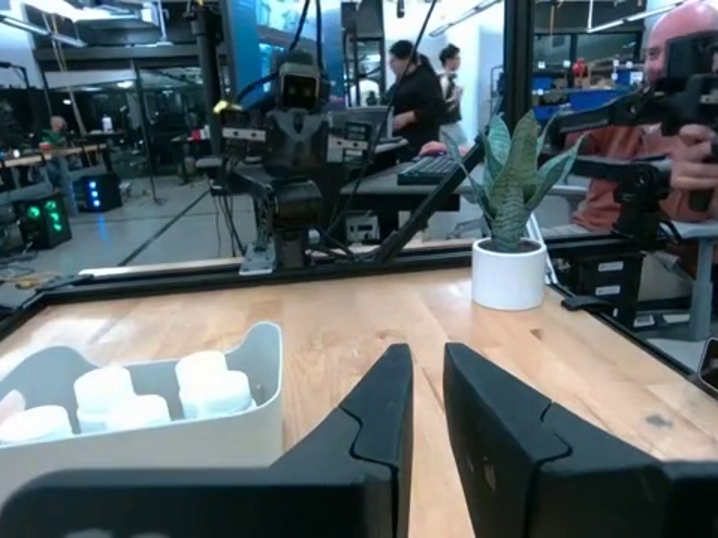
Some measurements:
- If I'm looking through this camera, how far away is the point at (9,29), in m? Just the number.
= 4.032
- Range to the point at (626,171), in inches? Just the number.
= 30.8
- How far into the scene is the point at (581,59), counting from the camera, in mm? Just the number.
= 3900
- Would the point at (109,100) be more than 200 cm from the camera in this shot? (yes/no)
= Yes
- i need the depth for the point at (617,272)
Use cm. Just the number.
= 81.1
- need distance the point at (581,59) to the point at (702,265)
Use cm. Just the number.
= 372.0
